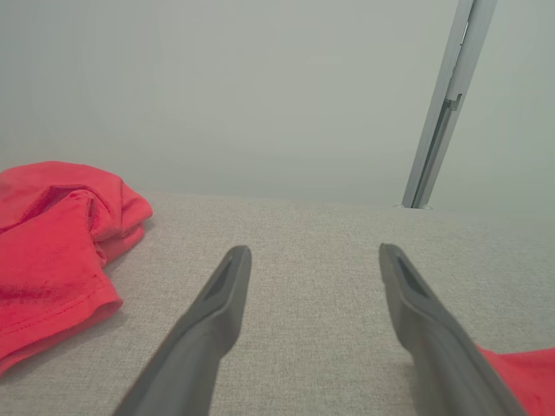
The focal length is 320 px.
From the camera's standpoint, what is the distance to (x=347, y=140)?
2.232 feet

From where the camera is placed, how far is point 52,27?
0.59 metres

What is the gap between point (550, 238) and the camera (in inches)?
15.10

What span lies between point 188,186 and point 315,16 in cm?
41.0

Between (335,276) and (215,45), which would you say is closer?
(335,276)

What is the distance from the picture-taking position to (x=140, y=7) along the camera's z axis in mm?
580

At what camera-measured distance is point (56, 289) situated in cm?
21.4

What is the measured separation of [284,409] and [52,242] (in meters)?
0.18

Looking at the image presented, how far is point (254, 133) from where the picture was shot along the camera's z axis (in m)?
0.68

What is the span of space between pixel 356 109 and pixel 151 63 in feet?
1.26

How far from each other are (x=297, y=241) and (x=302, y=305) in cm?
9.5

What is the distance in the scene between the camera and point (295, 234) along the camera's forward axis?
0.35m

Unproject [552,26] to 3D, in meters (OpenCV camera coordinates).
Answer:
(0.532, -0.359, 0.570)

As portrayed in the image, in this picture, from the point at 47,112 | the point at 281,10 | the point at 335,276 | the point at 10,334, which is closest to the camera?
the point at 10,334

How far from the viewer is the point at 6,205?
0.931ft

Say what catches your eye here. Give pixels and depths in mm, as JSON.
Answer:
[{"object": "upright post", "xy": [442, 112], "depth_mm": 670}]

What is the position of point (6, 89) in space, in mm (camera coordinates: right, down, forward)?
(-481, -212, 637)

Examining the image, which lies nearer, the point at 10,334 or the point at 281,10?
the point at 10,334
